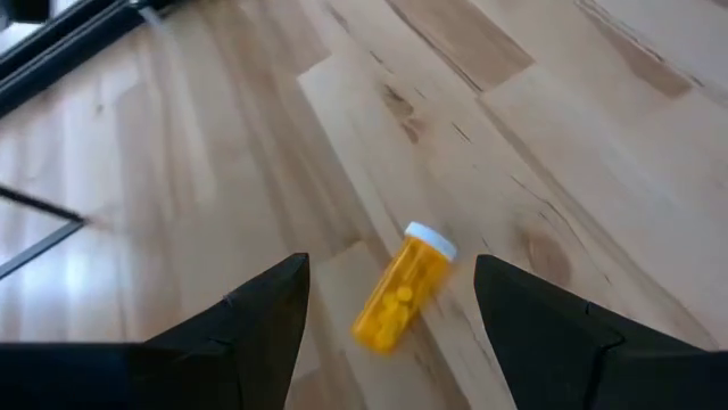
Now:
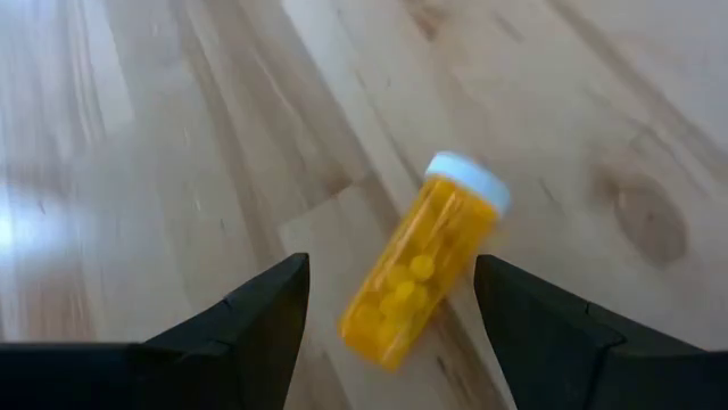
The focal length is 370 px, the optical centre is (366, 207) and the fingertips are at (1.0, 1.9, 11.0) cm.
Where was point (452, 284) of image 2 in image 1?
[423, 303]
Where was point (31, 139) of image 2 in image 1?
[144, 207]
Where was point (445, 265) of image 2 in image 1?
[419, 291]
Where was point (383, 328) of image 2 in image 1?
[380, 332]
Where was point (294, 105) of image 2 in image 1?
[324, 187]
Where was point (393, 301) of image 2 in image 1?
[385, 314]
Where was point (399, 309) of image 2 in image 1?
[390, 320]
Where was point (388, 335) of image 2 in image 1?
[383, 337]
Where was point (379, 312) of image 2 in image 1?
[377, 322]
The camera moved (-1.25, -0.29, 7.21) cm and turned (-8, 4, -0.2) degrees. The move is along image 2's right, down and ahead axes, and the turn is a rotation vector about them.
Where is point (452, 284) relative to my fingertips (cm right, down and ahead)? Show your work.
In image 1: (423, 303)
Lens distortion: small
Corrected for the turn = (423, 303) rotated by (8, -4, 0.2) degrees = (395, 249)
Shift in x = 395 - 452 = -57 px
Pixels from centre = 395 - 366 = 29 px
Depth = (focal length * move right - pixels from centre * move ahead) / shift = (370 * (-1.25) - 29 * 7.21) / (-57) = (-462.5 - 209.09) / (-57) = -671.59 / (-57) = 11.8 cm
Right of the camera = (x - centre x) * depth / focal length = (452 - 366) * 11.8 / 370 = 2.7 cm
Down from the camera = (y - centre y) * depth / focal length = (284 - 207) * 11.8 / 370 = 2.5 cm
Offset = (right, down, depth) - fingertips = (2.7, 2.5, 11.8) - (1.0, 1.9, 11.0) = (1.7, 0.6, 0.8) cm
Is that point where the fingertips would close? maybe
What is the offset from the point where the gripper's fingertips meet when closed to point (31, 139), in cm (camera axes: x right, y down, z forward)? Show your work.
In image 1: (144, 207)
Lens distortion: small
Corrected for the turn = (144, 207) rotated by (8, -4, 0.2) degrees = (105, 153)
Shift in x = 105 - 31 = 74 px
Pixels from centre = 105 - 366 = -261 px
Depth = (focal length * move right - pixels from centre * move ahead) / shift = (370 * (-1.25) - (-261) * 7.21) / 74 = (-462.5 - (-1881.81)) / 74 = 1419.31 / 74 = 19.2 cm
Right of the camera: about -17.6 cm
Down from the camera: about -3.6 cm
Offset = (right, down, depth) - fingertips = (-17.6, -3.6, 19.2) - (1.0, 1.9, 11.0) = (-18.6, -5.5, 8.2) cm
Is that point where the fingertips would close? no
